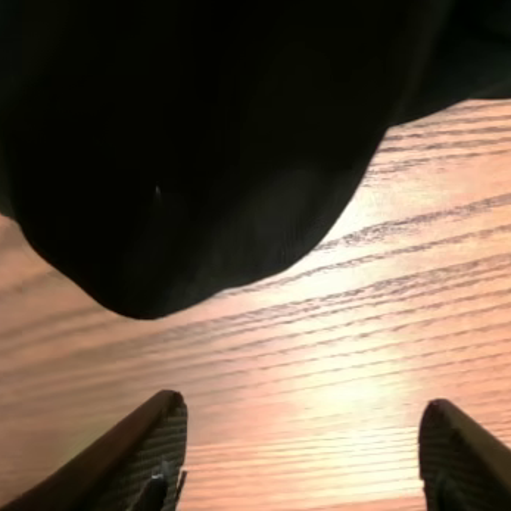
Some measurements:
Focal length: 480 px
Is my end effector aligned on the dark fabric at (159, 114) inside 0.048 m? No.
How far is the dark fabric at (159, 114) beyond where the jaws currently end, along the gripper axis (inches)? 1.6 in ahead.
